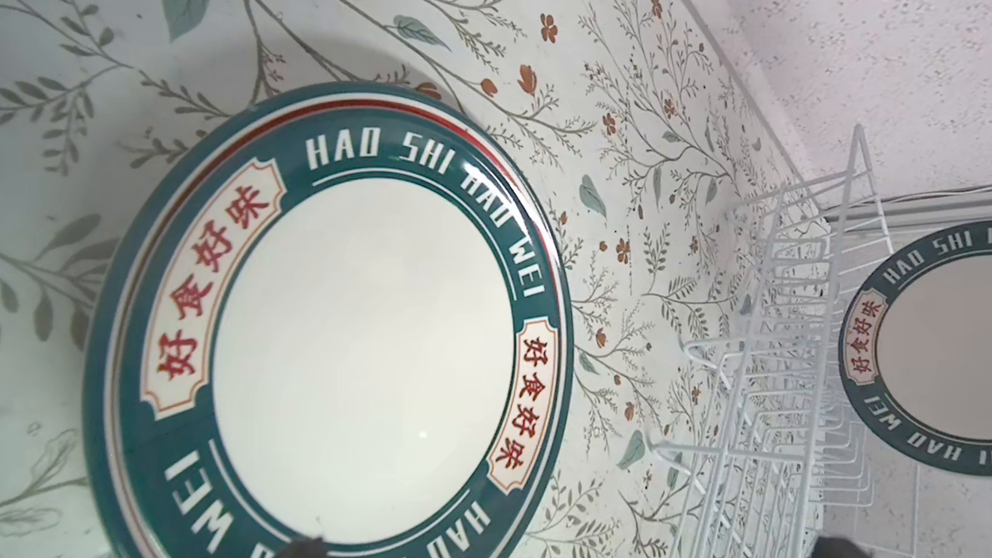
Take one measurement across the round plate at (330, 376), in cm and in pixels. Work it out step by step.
Actual span ≈ 19.3 cm
Opposite edges: (100, 301), (560, 439)
Span in pixels = √((560 − 100)² + (439 − 301)²) = 480 px
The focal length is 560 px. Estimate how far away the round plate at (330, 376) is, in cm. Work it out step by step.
Distance from the camera = focal length × actual span ÷ span in pixels = 560 × 19.3 ÷ 480 = 22.5 cm
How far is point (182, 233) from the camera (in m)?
0.162
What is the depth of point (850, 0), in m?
0.521
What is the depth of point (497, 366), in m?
0.274
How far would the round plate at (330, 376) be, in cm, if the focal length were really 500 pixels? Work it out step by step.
Distance from the camera = focal length × actual span ÷ span in pixels = 500 × 19.3 ÷ 480 = 20.1 cm
